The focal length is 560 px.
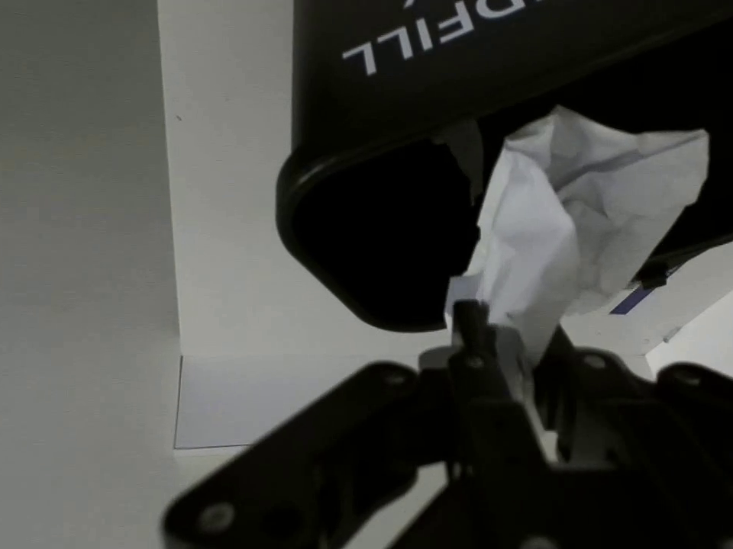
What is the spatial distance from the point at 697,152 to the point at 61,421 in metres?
0.626

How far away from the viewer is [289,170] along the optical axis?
0.183m

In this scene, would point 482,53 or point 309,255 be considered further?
point 309,255

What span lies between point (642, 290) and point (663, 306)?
6.7 cm

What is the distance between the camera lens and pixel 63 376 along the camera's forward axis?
2.002 ft

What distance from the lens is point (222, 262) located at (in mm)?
489

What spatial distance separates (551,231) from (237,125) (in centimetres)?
28.1

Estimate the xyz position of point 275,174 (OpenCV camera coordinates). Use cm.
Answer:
(-6.5, -7.2, 40.7)

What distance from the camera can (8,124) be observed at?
0.758 m

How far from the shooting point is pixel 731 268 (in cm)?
57.9

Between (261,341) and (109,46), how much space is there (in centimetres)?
55.4

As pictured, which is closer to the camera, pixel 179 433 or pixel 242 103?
pixel 242 103

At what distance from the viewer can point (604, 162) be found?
0.460 ft

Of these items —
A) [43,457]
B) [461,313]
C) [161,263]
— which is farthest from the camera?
[161,263]

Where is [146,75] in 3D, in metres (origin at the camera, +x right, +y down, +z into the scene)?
(-0.324, -0.296, 0.852)

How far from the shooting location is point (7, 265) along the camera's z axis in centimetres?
66.2

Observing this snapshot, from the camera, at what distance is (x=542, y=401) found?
147 millimetres

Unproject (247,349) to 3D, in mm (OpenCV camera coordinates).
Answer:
(-131, 83, 625)

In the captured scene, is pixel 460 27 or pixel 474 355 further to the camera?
pixel 460 27

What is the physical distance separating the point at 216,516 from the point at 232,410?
56.4 centimetres

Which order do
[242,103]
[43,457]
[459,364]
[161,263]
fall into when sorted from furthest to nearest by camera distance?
[161,263], [43,457], [242,103], [459,364]

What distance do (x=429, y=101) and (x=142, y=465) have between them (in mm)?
539

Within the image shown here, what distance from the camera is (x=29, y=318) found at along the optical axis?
636 millimetres
